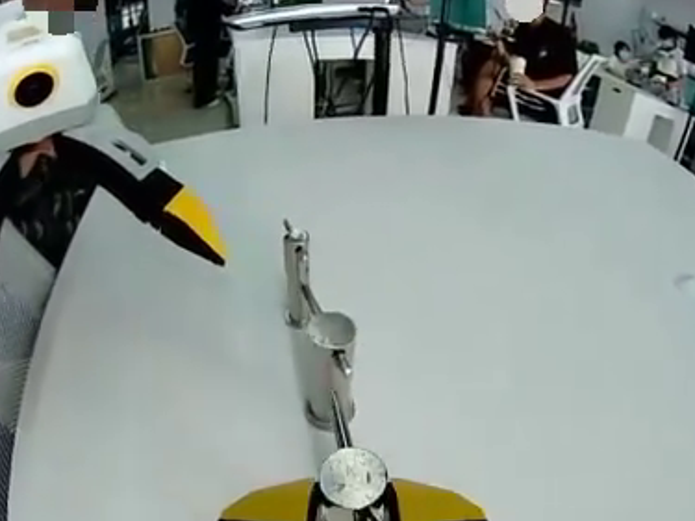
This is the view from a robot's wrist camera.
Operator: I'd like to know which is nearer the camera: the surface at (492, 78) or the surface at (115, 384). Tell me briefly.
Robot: I'd say the surface at (115, 384).
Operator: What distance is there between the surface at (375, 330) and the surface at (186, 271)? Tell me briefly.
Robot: roughly 147 millimeters
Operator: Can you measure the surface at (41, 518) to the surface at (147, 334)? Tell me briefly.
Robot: I'd say 136 millimeters.
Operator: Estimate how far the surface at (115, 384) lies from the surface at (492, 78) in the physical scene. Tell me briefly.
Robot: Straight line: 2275 millimeters.
